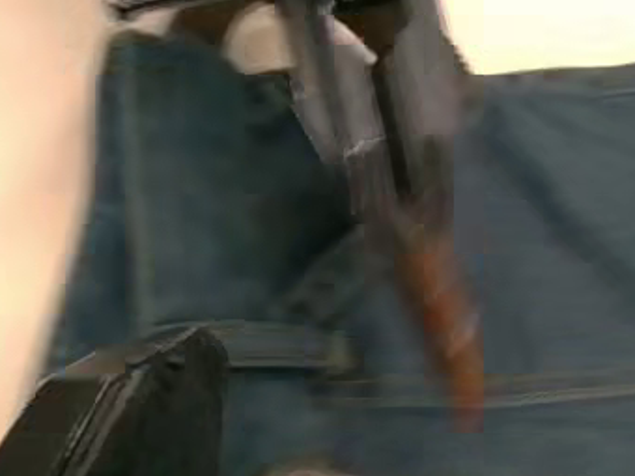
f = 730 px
- 100 mm: is pixel x=182, y=189 farther than that from the camera?
a) No
b) Yes
- b
- 100 mm: is pixel x=529, y=187 farther than that from the camera?
a) Yes
b) No
- a
- 350 mm: is pixel x=363, y=344 farther than that from the camera?
a) Yes
b) No
- b
- 85 mm: is pixel x=191, y=221 farther than that from the camera?
a) No
b) Yes
- b
- 410 mm: is pixel x=622, y=83 farther than that from the camera?
a) No
b) Yes
- a
- 200 mm: is pixel x=176, y=378 farther than that from the camera?
a) Yes
b) No
- b
- Is pixel x=116, y=374 less than 30 mm out from the lens?
a) No
b) Yes
- a
- Quick check: how far is pixel x=363, y=344 from pixel x=622, y=83?
a) 184 mm
b) 107 mm
- a
